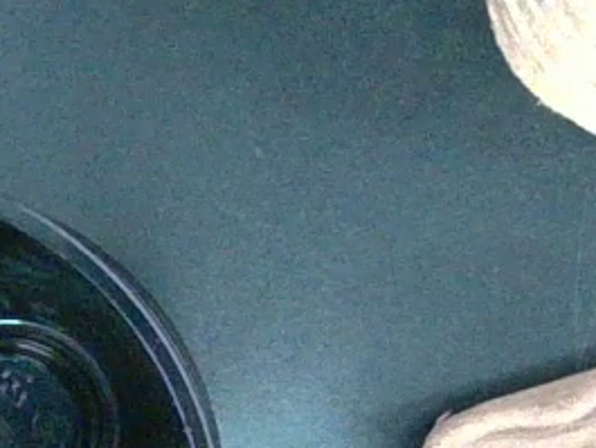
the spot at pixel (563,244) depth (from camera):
23 cm
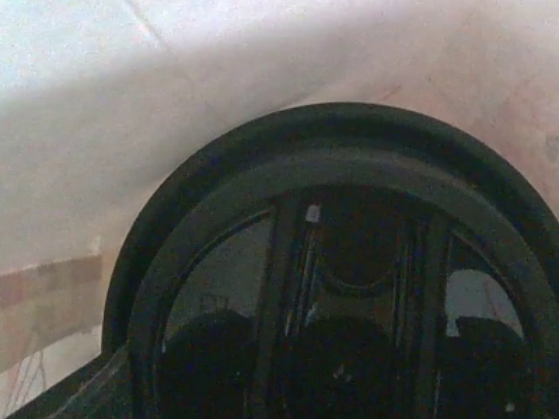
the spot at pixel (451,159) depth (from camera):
9 cm
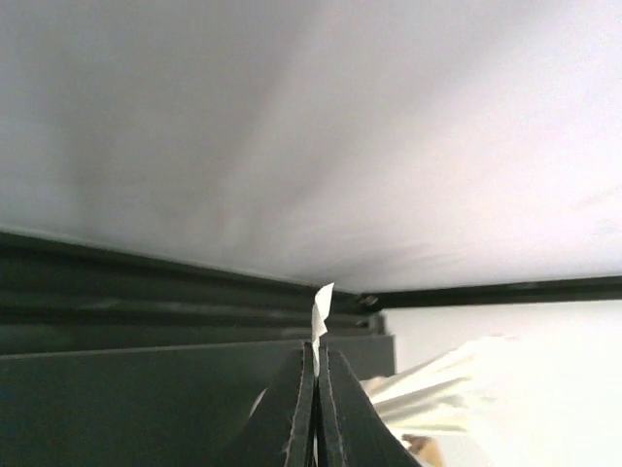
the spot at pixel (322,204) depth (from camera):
21 cm
